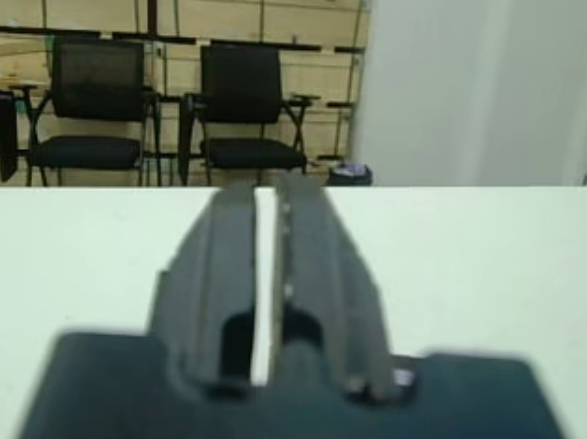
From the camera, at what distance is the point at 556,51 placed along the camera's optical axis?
3.06 metres

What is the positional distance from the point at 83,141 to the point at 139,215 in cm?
240.0

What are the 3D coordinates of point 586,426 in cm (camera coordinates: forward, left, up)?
(30.4, -15.9, -11.3)

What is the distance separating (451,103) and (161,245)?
9.587 feet

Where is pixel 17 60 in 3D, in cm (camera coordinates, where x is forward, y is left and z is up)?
(295.9, 150.2, 86.6)

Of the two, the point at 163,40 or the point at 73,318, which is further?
the point at 163,40

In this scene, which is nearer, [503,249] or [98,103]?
[503,249]

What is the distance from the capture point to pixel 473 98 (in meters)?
3.14

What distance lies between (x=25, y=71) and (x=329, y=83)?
172.7cm

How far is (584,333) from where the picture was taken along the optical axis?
0.40 metres

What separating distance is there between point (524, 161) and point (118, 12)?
2446mm

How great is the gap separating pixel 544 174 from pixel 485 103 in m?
0.56

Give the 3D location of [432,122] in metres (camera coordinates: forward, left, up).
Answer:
(3.188, -0.783, 0.547)

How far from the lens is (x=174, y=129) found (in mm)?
3068

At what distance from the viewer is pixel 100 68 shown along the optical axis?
2778mm

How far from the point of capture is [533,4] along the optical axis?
2.98 m

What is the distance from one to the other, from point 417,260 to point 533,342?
137 mm

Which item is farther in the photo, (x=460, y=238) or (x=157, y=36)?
(x=157, y=36)

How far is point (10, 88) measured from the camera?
284.7cm

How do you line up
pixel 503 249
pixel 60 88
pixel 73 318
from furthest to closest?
pixel 60 88, pixel 503 249, pixel 73 318

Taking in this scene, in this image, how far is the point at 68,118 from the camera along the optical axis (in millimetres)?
2788

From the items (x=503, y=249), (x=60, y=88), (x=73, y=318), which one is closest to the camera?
(x=73, y=318)

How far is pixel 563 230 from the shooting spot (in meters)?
0.61
